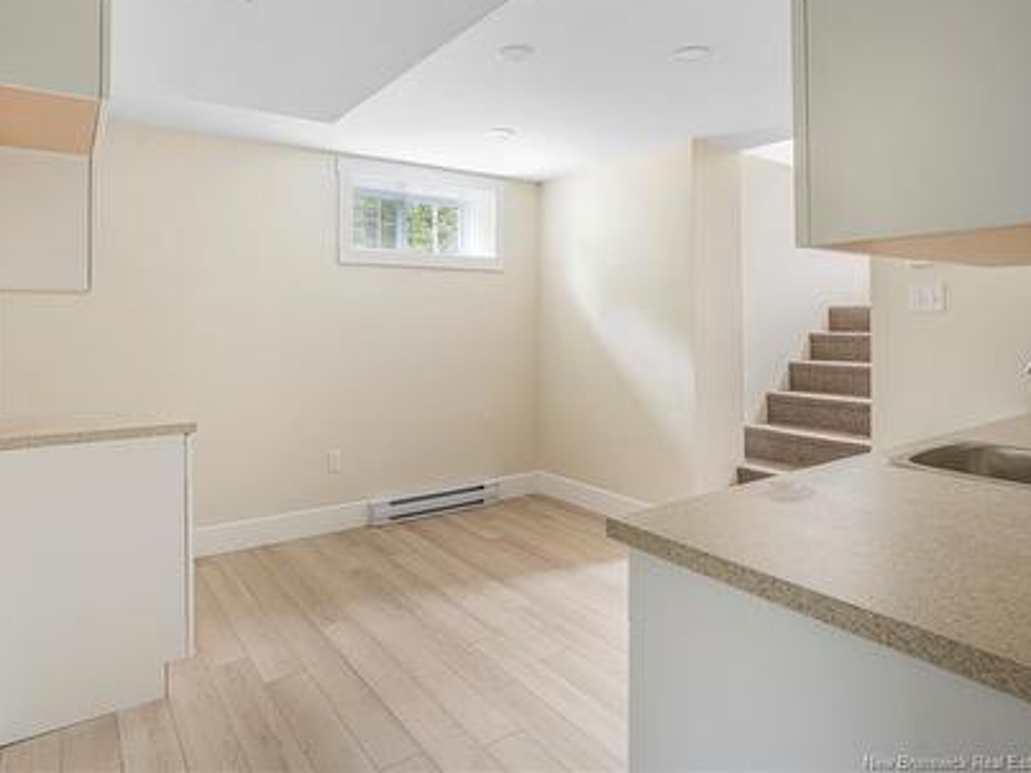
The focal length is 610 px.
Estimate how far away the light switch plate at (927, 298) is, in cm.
228.3
